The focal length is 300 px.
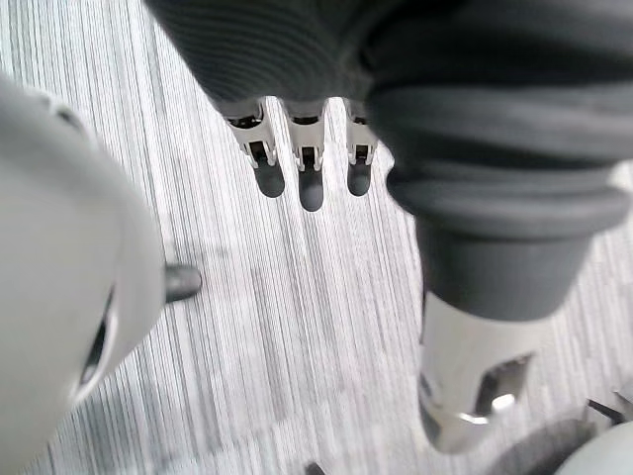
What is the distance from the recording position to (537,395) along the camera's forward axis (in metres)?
0.955

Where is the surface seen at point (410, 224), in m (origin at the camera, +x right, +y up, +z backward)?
(0.221, 0.057, -0.770)

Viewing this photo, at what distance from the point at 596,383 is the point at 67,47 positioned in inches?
73.68

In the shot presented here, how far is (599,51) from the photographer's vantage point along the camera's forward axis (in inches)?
1.40

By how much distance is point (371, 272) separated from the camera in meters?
0.692

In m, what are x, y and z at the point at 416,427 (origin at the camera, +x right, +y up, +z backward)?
(0.216, -0.429, -0.704)

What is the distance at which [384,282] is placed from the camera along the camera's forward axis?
70.7cm

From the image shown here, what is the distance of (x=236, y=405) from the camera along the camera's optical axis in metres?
0.537

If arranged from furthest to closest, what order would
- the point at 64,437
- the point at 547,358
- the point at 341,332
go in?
the point at 547,358 → the point at 341,332 → the point at 64,437

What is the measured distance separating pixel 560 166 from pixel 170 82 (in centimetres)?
65.7

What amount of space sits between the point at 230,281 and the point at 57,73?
428 millimetres

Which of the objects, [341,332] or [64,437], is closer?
[64,437]

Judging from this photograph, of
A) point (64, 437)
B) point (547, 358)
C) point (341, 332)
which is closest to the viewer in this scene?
point (64, 437)

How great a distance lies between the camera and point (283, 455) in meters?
0.562

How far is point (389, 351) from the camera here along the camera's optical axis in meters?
0.691

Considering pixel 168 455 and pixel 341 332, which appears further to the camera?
pixel 341 332

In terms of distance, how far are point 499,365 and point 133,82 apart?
65.9 centimetres

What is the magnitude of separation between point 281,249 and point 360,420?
402 millimetres

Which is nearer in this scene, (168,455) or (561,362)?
(168,455)

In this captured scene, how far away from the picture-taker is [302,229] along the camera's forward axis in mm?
625

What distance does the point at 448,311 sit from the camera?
0.057 m

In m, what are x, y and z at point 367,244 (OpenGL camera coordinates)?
(0.098, 0.003, -0.696)

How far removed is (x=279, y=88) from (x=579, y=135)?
0.069 metres
